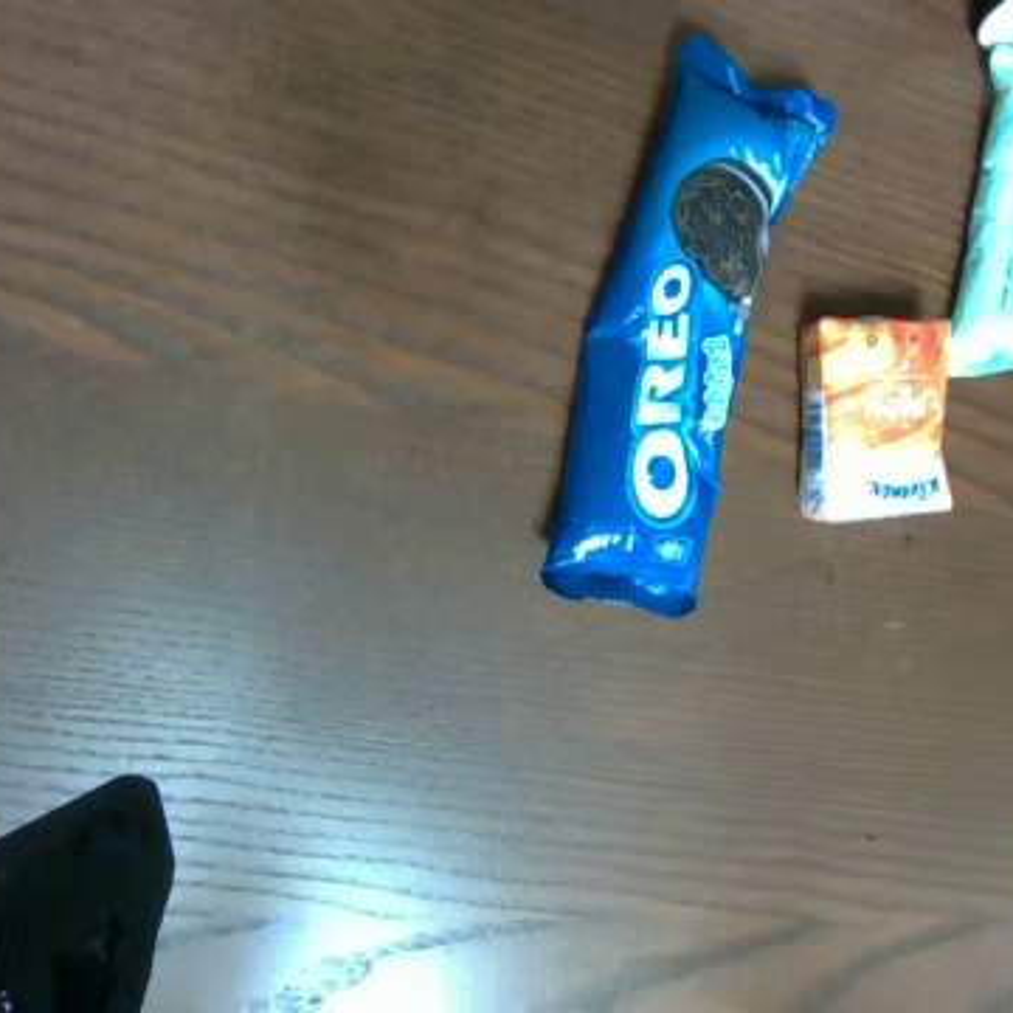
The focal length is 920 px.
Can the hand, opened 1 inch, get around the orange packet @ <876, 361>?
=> no
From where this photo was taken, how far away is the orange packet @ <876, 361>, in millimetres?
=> 331 millimetres
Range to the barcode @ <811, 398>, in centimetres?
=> 33.8 centimetres
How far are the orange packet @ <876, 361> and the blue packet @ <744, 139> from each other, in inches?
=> 3.6 inches
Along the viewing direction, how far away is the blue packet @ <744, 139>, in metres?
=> 0.310 metres
